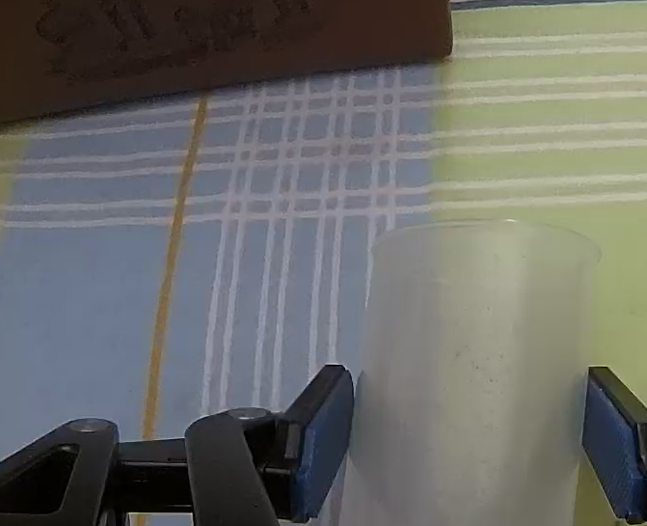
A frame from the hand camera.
How far away from the viewer does the spot at x=386, y=350 sit? Reply in plain English.
Answer: The distance between the lens and the spot at x=386, y=350 is 5.0 in.
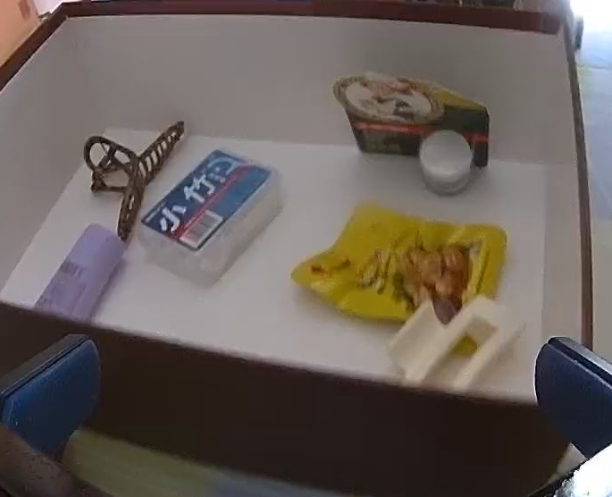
How far away from the viewer does the spot at x=374, y=318 sit? Reply in plain English.
Answer: The distance between the lens and the spot at x=374, y=318 is 14.4 in.
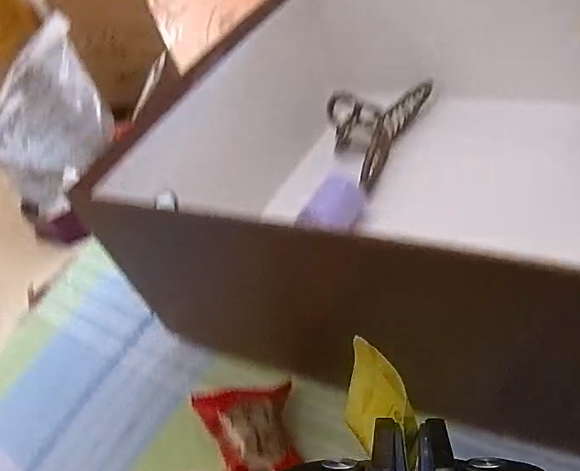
How far away from the viewer does the spot at x=79, y=282 sit? Reply in plain English.
Answer: The distance between the lens and the spot at x=79, y=282 is 18.7 in.
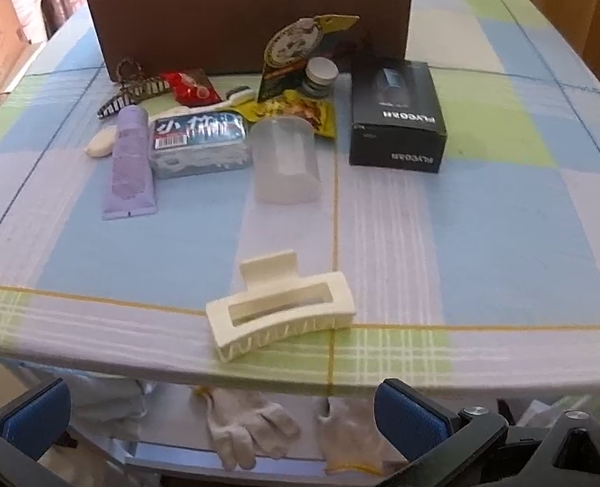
How far away from the viewer does the spot at x=158, y=155 sit? Reply in plain English.
Answer: The distance between the lens and the spot at x=158, y=155 is 14.4 in.
